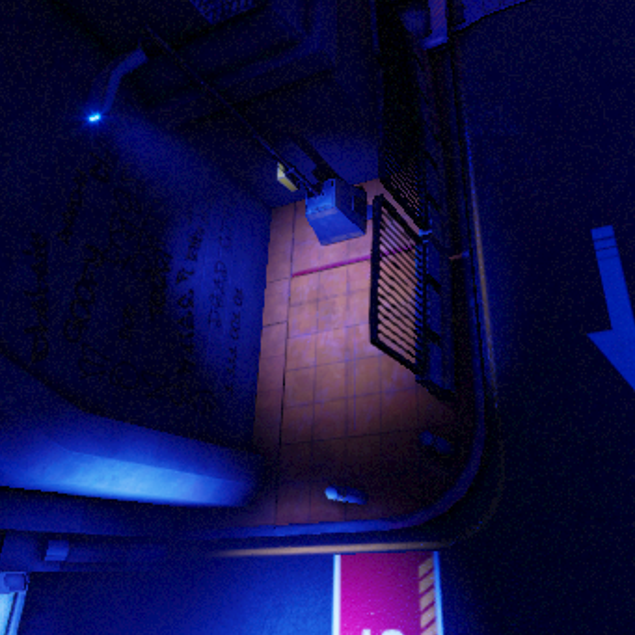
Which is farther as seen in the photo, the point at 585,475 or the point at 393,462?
the point at 393,462

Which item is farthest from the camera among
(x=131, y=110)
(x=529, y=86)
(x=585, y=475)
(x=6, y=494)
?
(x=529, y=86)

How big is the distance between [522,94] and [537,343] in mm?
5448

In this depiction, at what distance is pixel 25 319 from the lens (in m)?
8.38

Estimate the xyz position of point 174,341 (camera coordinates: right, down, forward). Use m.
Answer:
(-2.37, 0.34, 10.65)

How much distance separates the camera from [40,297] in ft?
28.2

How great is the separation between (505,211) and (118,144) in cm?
704

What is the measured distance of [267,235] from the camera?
44.8ft

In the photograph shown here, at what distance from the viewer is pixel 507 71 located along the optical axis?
12026mm

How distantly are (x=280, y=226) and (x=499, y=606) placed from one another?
8591 mm

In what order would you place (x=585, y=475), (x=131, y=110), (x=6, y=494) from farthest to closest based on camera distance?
(x=131, y=110) → (x=6, y=494) → (x=585, y=475)

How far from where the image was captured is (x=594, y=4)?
37.4ft

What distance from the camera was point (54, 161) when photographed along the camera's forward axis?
9078mm

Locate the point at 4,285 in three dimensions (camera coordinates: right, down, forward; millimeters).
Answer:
(-3951, -473, 8194)

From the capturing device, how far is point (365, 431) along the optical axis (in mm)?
10840

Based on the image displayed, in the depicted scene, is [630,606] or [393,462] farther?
[393,462]

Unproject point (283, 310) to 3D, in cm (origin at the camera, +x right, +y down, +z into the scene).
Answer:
(-64, -23, 1278)

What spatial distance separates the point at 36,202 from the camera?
28.6ft

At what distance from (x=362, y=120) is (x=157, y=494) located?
7.25 metres

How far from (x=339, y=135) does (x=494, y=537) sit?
7.57m

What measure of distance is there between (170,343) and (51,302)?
228 centimetres

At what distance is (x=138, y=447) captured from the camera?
9.27 meters
